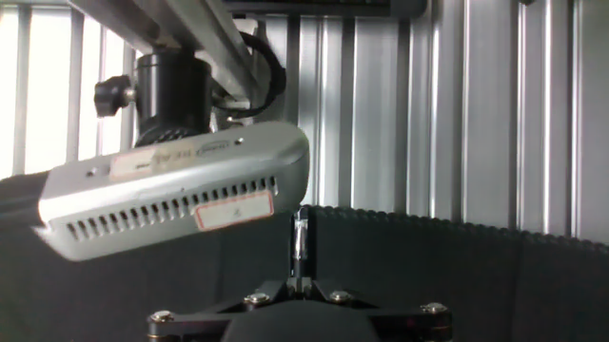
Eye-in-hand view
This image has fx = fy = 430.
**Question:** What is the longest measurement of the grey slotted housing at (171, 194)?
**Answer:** approx. 7.8 centimetres

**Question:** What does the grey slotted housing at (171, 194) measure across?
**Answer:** approx. 3.0 centimetres

